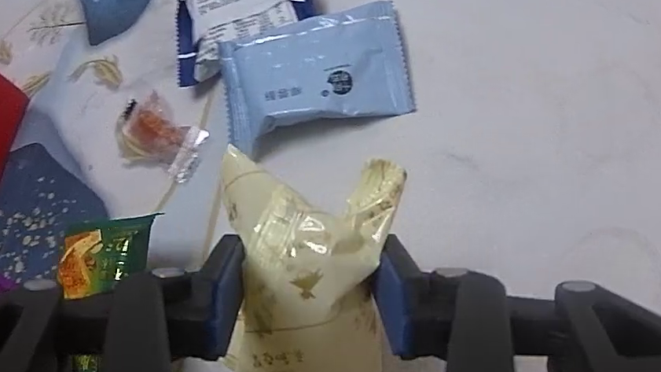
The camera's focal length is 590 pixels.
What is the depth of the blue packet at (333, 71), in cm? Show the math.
Physical size ≈ 8.5 cm
Edge pixels: (227, 100), (404, 53)
Apparent size = √((404 − 227)² + (100 − 53)²) = 183 px
Distance from the camera = focal length × physical size / apparent size = 590 × 8.5 / 183 = 27.4 cm
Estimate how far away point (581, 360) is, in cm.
7.0
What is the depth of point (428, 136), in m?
0.246
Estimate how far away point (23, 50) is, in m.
0.403
